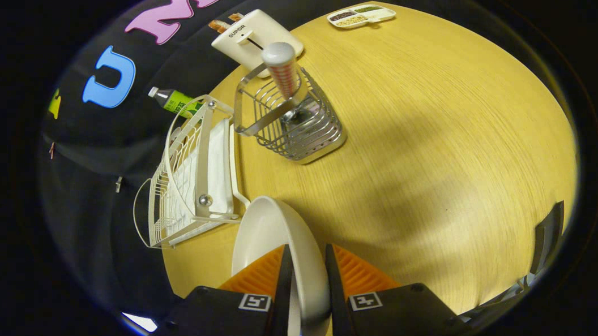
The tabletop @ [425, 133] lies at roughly 14 centimeters from the camera.
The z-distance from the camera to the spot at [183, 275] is 36 centimeters.
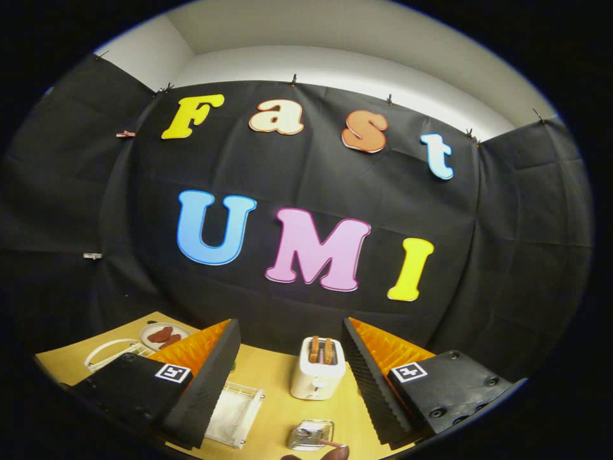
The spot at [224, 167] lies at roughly 77 centimeters from the camera.
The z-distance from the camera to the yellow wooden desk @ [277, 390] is 43 centimeters.
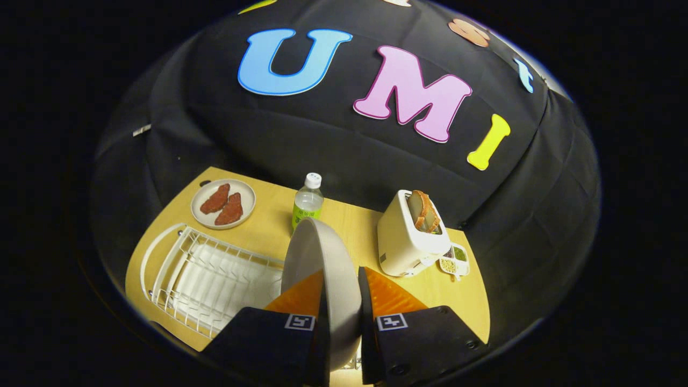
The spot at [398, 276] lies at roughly 40 centimeters from the camera.
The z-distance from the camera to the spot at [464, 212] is 82 centimeters.
